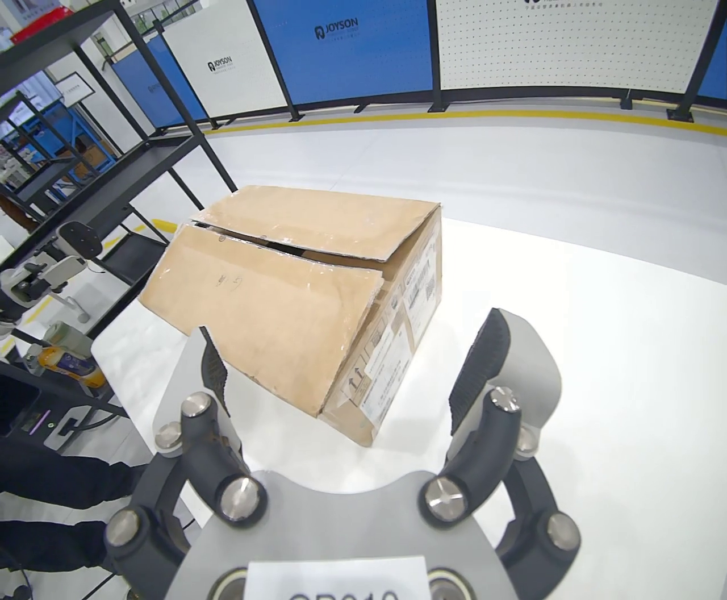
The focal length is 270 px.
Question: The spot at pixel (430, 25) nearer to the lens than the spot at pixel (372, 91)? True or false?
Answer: True

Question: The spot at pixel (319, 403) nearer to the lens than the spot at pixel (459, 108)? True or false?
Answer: True

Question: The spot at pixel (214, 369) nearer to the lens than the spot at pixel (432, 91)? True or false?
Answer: True

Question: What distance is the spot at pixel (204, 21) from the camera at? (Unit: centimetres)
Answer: ~235cm

